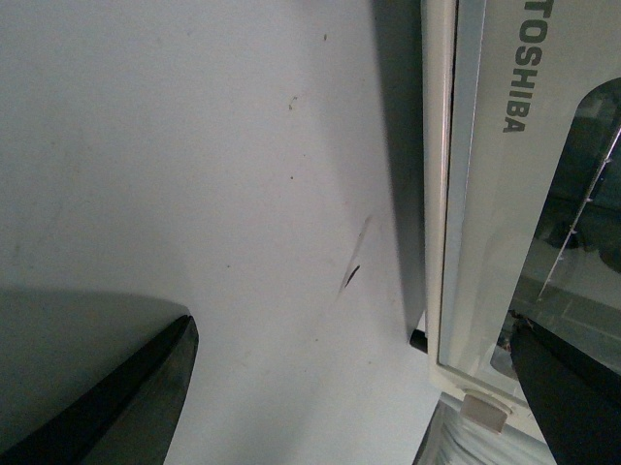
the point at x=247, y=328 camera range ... 12.2 cm
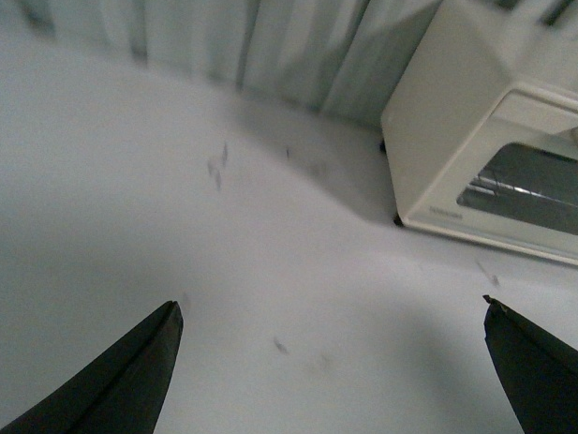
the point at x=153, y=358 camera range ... 8.2 cm
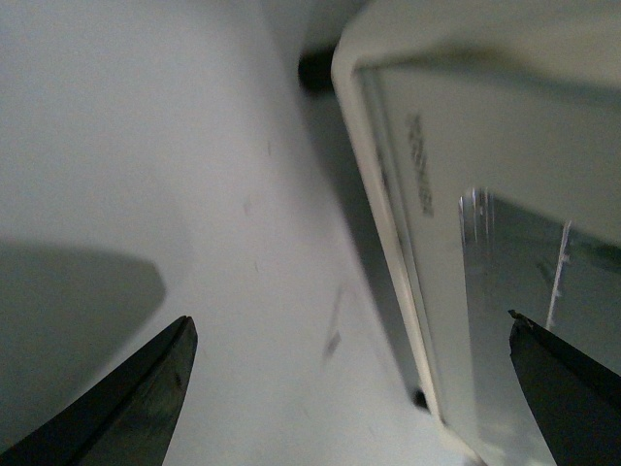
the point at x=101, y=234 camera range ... 9.0 cm
